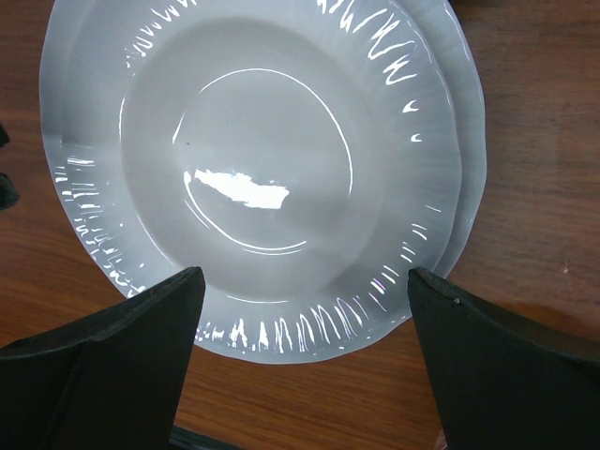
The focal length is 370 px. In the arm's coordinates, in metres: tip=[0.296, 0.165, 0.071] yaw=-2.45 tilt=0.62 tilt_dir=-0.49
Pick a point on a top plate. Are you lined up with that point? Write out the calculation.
Top plate: at (320, 205)
Going straight down, the gripper lands at: (323, 246)
Offset right in the image ≈ -0.003 m
Offset up in the image ≈ 0.020 m
Image right, in the arm's axes = (cos(yaw), sin(yaw)) = (cos(-2.45), sin(-2.45)) = (-0.770, -0.638)
Image up, in the arm's axes = (-sin(yaw), cos(yaw)) = (0.638, -0.770)
Move = offset right × image right + offset up × image up = -0.003 × (-0.770, -0.638) + 0.020 × (0.638, -0.770) = (0.015, -0.013) m
New position = tip + move = (0.296, 0.165) + (0.015, -0.013) = (0.311, 0.152) m
Distance to move = √(0.015² + (-0.013)²) = 0.01985 m
Lined up (within 0.02 m)? 0.01985 < 0.02, so yes
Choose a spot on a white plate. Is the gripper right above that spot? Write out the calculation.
White plate: at (325, 351)
Going straight down, the gripper lands at: (323, 246)
Offset right in the image ≈ 0.005 m
Offset up in the image ≈ -0.051 m
Image right, in the arm's axes = (cos(yaw), sin(yaw)) = (cos(-2.45), sin(-2.45)) = (-0.770, -0.638)
Image up, in the arm's axes = (-sin(yaw), cos(yaw)) = (0.638, -0.770)
Move = offset right × image right + offset up × image up = 0.005 × (-0.770, -0.638) + (-0.051) × (0.638, -0.770) = (-0.036, 0.036) m
New position = tip + move = (0.296, 0.165) + (-0.036, 0.036) = (0.260, 0.201) m
Distance to move = √((-0.036)² + 0.036²) = 0.051 m
Lined up (within 0.02 m)? 0.051 ≥ 0.02, so no
